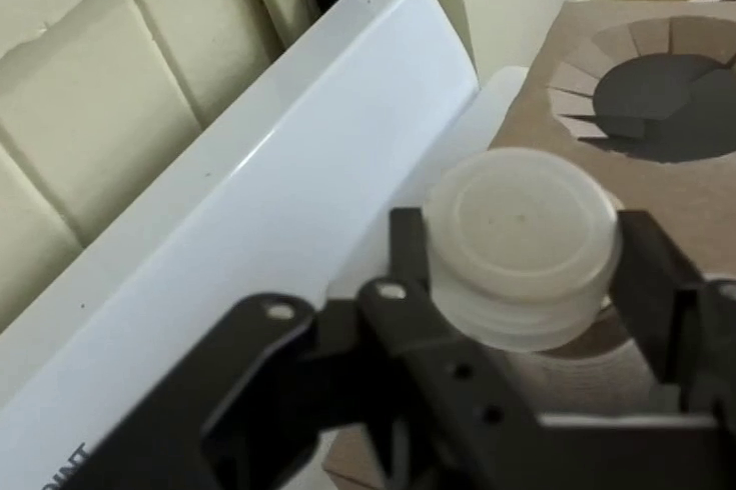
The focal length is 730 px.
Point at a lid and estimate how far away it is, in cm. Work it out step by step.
Pixel: (522, 236)
Opposite edges: (520, 147), (520, 352)
Size in pixels = 352 - 147 = 205 px
Real size: about 4.8 cm
Distance from the camera = focal length * real size / size in pixels = 730 * 4.8 / 205 = 17.1 cm
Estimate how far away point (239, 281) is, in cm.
31.6
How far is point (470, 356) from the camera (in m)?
0.099
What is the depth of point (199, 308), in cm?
30.2
